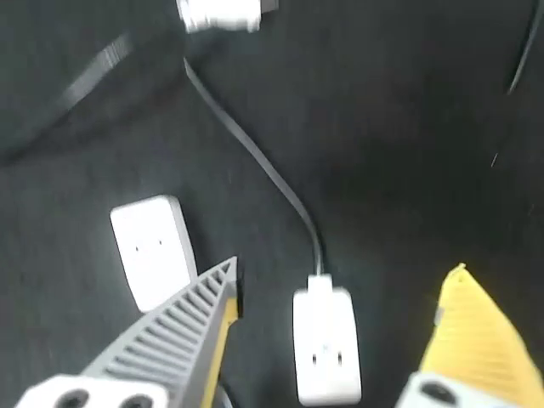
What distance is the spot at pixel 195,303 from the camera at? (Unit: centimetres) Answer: 10.3 centimeters
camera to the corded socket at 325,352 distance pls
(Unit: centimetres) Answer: 17.9 centimeters
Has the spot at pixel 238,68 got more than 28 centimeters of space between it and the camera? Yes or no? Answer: no
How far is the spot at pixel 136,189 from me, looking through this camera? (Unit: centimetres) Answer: 19.6 centimeters
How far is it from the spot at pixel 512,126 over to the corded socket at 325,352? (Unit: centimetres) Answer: 14.3 centimeters
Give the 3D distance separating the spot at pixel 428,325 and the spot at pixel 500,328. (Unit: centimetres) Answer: 11.7 centimeters
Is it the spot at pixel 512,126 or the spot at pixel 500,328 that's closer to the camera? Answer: the spot at pixel 500,328
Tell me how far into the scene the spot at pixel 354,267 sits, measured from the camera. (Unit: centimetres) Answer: 19.6 centimeters
